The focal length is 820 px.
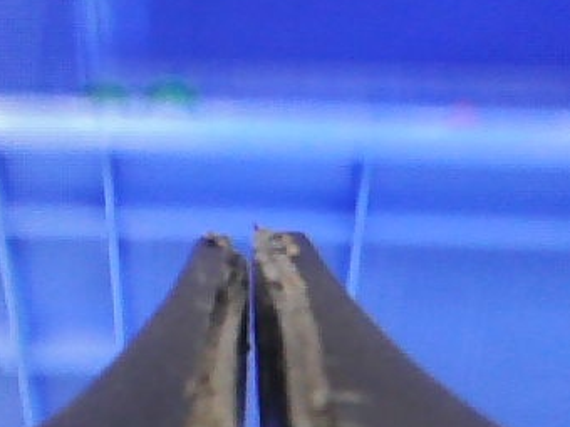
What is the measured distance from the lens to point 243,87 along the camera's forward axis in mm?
520

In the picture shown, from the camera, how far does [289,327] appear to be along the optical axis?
0.299 feet

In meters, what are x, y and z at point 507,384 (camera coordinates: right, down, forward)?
(0.066, 0.050, 0.261)

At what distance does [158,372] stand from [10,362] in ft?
0.59

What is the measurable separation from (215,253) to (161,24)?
0.42 m

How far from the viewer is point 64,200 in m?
0.21

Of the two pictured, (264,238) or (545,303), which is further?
(545,303)

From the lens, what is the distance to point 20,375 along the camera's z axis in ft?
0.80

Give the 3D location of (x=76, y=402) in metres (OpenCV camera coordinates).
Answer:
(-0.019, 0.017, 0.076)

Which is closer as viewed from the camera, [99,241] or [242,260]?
[242,260]

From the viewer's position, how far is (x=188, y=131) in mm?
198

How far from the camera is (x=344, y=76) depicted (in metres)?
0.53

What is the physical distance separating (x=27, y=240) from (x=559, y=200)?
138mm

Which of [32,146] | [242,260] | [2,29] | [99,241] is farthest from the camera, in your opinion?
[2,29]

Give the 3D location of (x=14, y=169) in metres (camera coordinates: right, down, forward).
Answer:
(-0.067, -0.011, 0.200)

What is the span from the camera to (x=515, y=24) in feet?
1.69

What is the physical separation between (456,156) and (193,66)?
352mm

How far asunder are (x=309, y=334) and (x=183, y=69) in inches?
18.01

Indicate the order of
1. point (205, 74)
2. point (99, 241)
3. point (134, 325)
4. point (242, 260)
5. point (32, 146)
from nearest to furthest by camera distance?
point (242, 260) < point (32, 146) < point (99, 241) < point (134, 325) < point (205, 74)

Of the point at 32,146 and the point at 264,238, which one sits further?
the point at 32,146

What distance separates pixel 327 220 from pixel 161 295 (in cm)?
5.4

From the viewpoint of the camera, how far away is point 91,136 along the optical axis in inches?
7.63

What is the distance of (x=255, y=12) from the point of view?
0.51m
